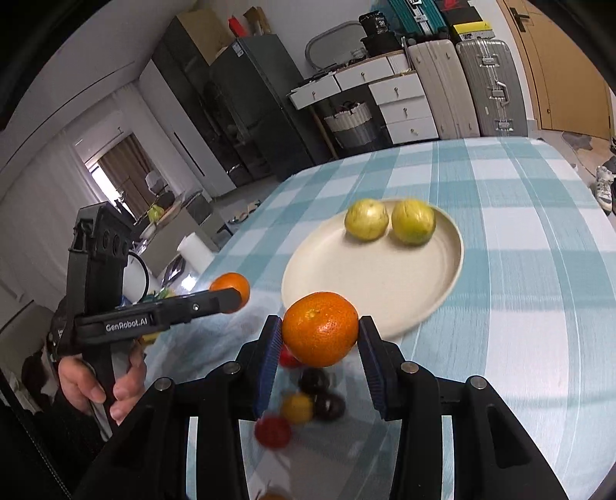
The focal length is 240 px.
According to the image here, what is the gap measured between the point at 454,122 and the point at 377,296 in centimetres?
154.6

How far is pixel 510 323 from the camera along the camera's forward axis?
0.131m

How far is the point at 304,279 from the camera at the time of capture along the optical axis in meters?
0.254

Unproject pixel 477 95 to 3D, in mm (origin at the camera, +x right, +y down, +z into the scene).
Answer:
(945, -1014, 881)

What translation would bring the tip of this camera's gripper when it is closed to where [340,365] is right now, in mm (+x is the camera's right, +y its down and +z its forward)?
(16, 42, 45)

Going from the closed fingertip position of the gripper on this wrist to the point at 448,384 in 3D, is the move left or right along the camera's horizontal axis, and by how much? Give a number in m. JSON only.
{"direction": "right", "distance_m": 0.044}

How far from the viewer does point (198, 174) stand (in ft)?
8.882

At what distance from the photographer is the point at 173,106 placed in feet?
6.373

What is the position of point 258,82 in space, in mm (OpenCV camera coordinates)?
(-460, -1394, 1346)

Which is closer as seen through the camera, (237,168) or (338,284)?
(338,284)

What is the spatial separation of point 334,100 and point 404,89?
0.581 metres

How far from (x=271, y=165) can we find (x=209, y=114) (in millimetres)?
980

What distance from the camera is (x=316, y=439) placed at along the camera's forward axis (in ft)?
0.447

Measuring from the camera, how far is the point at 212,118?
1971mm

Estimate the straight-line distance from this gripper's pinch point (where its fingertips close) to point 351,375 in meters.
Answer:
0.064

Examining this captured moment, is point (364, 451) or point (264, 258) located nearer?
point (364, 451)

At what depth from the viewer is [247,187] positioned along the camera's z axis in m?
2.670

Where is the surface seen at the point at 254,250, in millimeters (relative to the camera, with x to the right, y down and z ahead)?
(-115, -27, 411)

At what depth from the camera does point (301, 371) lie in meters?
0.183

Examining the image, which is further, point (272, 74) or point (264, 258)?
point (272, 74)

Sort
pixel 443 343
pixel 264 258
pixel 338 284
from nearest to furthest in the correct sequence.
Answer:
pixel 443 343, pixel 338 284, pixel 264 258

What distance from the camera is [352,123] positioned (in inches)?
56.24

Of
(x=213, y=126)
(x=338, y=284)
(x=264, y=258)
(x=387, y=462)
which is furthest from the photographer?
(x=213, y=126)

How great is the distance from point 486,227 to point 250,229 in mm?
440

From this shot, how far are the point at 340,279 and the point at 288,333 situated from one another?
14.6 cm

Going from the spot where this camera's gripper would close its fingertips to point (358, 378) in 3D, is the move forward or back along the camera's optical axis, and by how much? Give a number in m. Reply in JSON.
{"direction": "forward", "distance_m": 0.032}

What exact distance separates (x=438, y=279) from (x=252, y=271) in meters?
0.274
